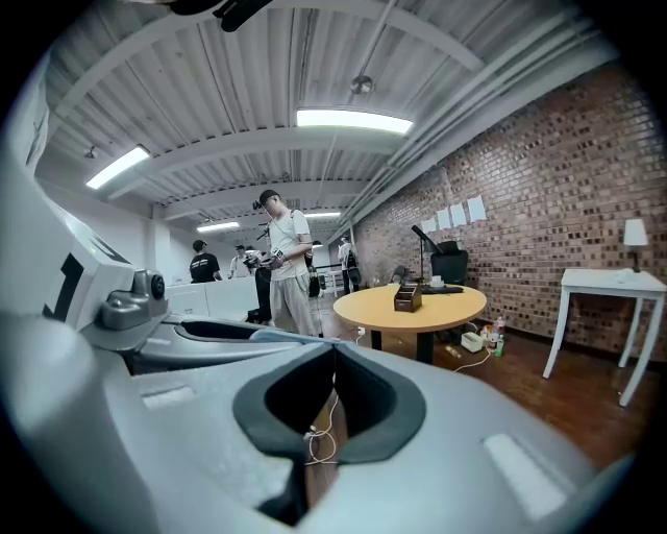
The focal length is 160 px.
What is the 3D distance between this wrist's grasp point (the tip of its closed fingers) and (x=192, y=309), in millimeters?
1079

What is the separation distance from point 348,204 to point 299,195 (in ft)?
7.138

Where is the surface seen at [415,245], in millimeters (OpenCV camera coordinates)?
(1543, -385, 2818)

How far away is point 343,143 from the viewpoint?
1919 millimetres

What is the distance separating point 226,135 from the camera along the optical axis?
1561mm

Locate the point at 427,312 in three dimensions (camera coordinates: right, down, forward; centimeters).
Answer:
(44.8, 22.6, 68.0)

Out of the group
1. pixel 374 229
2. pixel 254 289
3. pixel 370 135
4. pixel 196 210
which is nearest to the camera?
pixel 254 289

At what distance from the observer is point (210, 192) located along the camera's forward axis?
9.555 ft

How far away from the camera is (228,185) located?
2.888 metres

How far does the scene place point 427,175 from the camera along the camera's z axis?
2.203 metres

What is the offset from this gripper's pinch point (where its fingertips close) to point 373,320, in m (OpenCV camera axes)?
(0.187, 0.204, 0.594)

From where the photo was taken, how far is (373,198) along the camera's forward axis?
13.396 ft

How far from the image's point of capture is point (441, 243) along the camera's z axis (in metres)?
1.838

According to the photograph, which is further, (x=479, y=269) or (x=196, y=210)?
(x=196, y=210)

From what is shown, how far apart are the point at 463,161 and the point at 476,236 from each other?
1030 millimetres

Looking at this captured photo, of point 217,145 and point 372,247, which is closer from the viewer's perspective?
point 217,145

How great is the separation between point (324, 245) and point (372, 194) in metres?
2.617

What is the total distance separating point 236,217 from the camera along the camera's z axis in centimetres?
460.5

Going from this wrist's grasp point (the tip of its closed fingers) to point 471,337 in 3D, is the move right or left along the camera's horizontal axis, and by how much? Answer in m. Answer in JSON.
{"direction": "right", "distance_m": 1.448}

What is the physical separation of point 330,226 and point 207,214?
13.292 ft

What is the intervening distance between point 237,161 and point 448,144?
3.431 metres

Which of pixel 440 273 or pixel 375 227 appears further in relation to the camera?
pixel 375 227

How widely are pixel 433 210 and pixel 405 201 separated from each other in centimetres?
75.0

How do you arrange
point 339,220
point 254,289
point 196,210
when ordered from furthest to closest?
point 339,220 > point 196,210 > point 254,289

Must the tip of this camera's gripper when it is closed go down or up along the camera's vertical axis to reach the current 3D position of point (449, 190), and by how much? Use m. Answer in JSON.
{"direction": "up", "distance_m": 1.150}

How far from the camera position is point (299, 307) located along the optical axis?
1441 mm

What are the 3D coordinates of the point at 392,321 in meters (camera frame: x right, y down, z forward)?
(0.255, 0.249, 0.655)
